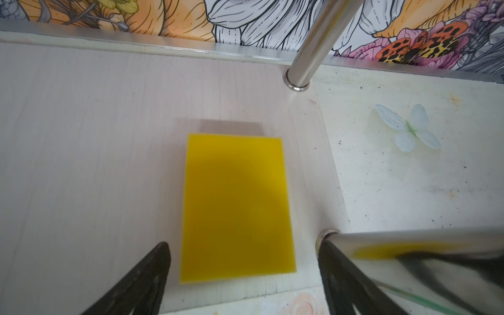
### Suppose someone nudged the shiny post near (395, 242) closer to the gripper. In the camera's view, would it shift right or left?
Left

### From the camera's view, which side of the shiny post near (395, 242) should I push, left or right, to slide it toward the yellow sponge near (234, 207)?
Right

